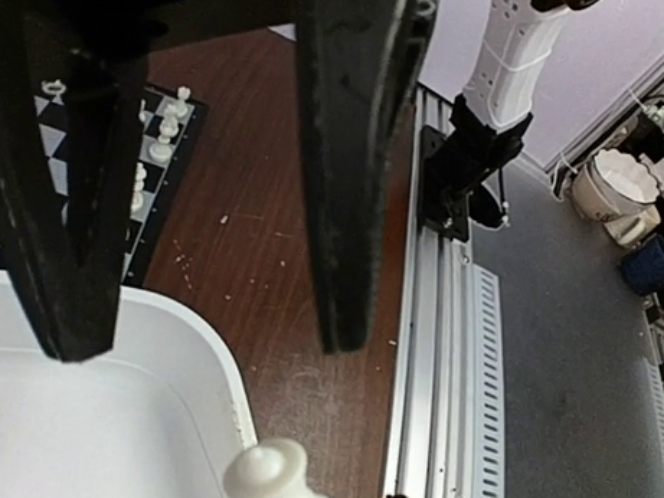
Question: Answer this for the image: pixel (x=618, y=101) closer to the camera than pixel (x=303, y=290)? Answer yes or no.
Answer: no

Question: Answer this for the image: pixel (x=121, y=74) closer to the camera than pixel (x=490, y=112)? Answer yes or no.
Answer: yes

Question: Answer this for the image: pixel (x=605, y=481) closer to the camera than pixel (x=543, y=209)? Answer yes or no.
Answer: yes

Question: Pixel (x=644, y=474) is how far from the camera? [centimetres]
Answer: 48.5

